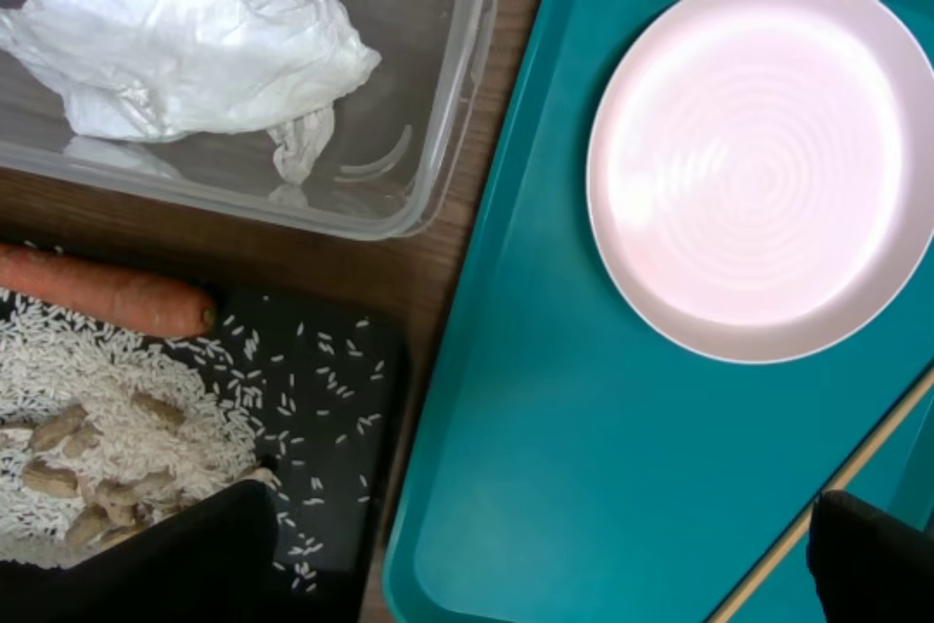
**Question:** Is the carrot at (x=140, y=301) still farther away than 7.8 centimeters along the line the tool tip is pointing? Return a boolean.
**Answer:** True

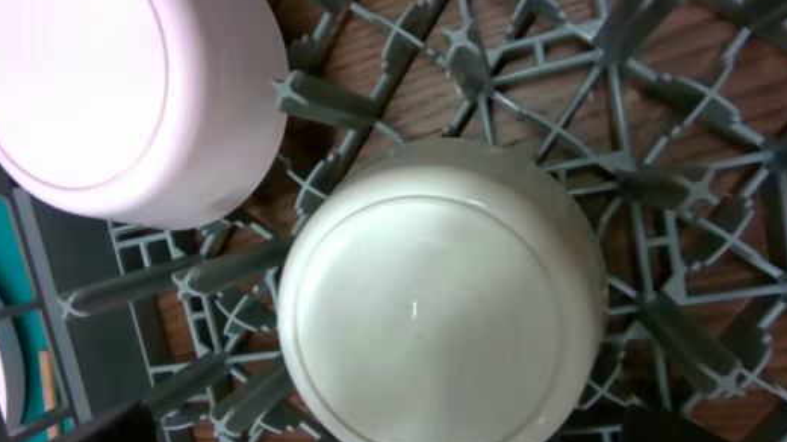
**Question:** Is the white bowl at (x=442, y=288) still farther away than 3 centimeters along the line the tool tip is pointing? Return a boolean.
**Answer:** True

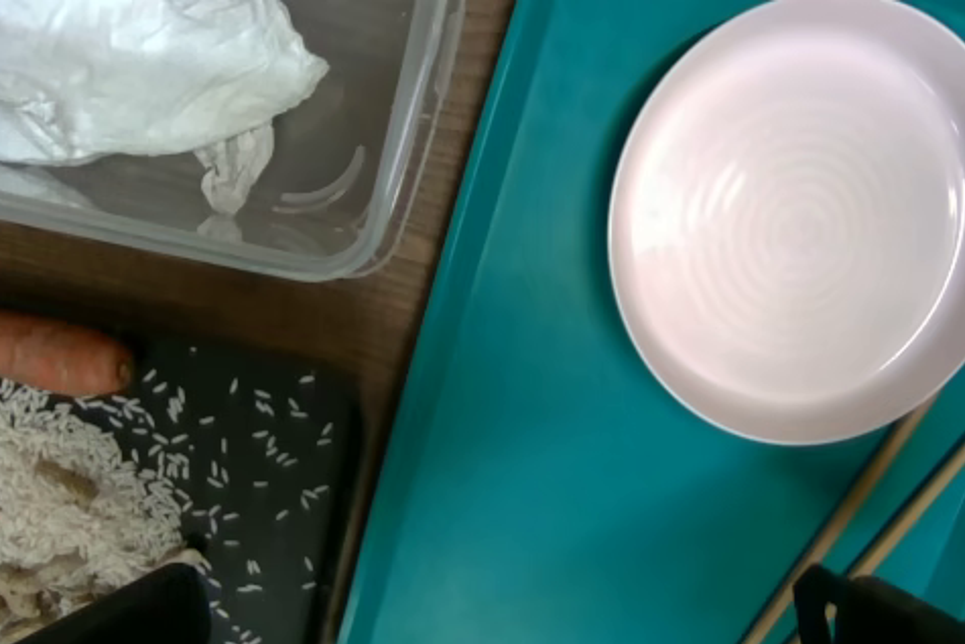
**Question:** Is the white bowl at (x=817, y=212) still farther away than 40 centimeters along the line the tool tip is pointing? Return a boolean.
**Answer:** False

